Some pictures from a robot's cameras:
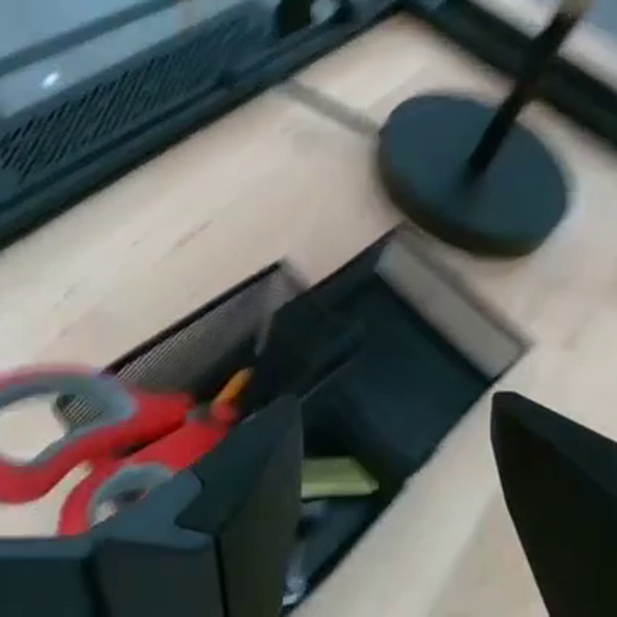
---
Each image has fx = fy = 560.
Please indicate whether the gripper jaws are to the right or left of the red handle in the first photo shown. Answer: Right.
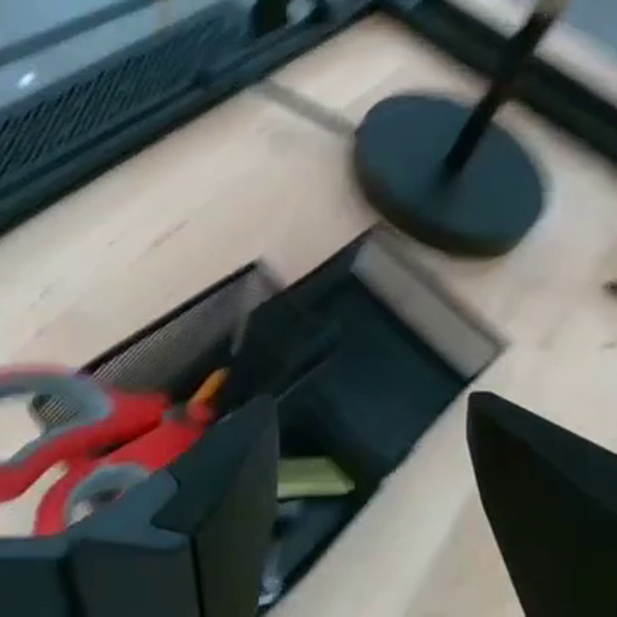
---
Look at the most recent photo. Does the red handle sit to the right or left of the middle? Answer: Left.
